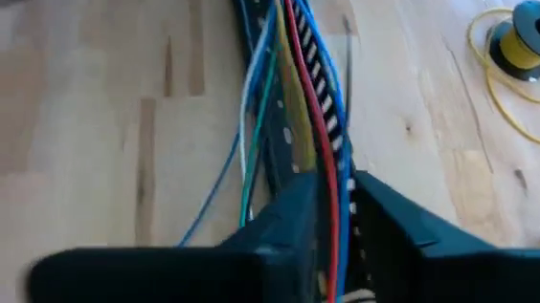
**Question:** What distance separates the spool from the camera (millimeters)? Just the number.
**Answer:** 265

**Question:** wrist cam: the spool above or below the jaws' center line, how far
[millimeters] Just the number. Positive means down.
**Answer:** -37

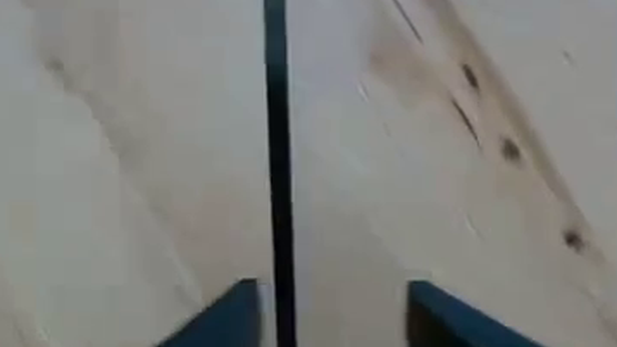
**Question:** What distance separates the black strip seen at <278, 140> from the camera (millimeters)? Just the number.
**Answer:** 144

**Question:** wrist cam: the black strip seen at <278, 140> above or below the jaws' center line, how far
[millimeters] Just the number. Positive means down.
**Answer:** -22

